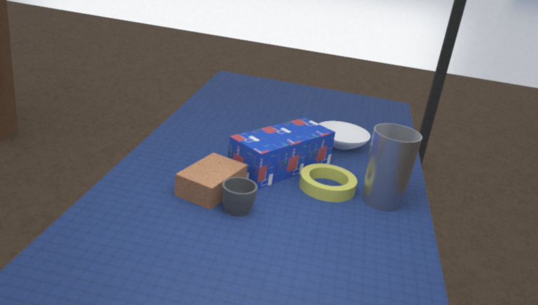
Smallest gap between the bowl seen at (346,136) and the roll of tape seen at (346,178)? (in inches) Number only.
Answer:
4
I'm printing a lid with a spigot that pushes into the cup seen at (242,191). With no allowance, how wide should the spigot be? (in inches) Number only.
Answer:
2
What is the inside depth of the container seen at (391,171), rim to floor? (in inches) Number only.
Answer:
5
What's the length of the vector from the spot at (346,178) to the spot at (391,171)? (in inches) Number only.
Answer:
5
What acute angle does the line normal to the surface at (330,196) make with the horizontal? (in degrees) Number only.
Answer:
0
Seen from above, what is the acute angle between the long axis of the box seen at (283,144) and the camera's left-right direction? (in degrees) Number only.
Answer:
44
